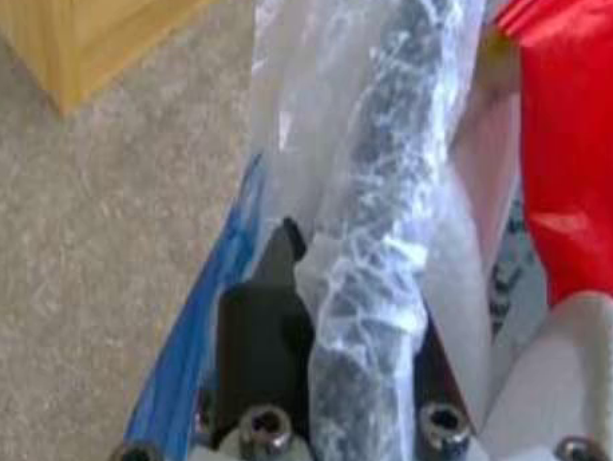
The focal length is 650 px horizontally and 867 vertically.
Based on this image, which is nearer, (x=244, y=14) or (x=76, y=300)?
(x=76, y=300)

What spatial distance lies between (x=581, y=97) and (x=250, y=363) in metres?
0.10

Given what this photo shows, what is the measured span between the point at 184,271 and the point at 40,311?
0.10 metres

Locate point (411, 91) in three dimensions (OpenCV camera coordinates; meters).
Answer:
(0.018, -0.018, 0.120)

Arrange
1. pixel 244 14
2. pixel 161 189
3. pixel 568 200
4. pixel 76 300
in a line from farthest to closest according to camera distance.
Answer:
pixel 244 14 → pixel 161 189 → pixel 76 300 → pixel 568 200

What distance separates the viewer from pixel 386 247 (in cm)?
11.1

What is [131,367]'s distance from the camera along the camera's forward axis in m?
0.43

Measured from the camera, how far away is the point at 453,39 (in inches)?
4.91

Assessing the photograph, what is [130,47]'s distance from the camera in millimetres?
522

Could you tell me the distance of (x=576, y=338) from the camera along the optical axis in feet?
0.49

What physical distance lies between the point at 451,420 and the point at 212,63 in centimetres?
48.3

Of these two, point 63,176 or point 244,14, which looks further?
point 244,14

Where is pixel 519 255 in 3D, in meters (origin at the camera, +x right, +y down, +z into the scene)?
(0.060, 0.006, 0.190)

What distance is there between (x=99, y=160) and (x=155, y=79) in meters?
0.08

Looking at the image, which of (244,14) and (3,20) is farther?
(244,14)

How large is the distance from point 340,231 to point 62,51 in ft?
1.33

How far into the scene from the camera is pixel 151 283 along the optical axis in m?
0.46

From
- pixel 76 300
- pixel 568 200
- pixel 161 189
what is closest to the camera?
pixel 568 200

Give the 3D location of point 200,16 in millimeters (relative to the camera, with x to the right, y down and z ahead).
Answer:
(-94, -140, 575)

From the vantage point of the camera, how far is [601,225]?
17.5 cm

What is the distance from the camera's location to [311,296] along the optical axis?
0.375ft

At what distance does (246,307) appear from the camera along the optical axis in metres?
0.11

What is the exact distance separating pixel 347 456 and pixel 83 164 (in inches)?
17.07
